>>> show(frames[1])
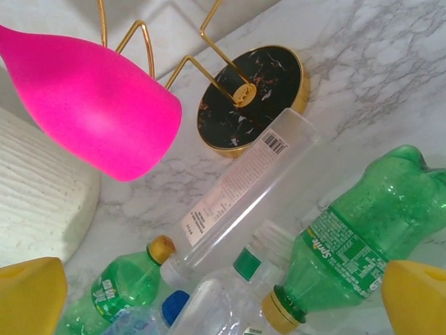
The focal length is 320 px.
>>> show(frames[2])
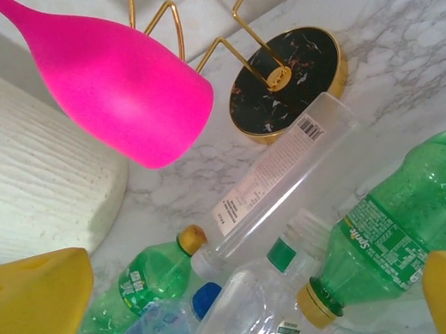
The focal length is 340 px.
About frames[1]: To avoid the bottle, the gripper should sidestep left.
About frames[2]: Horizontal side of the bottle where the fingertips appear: left
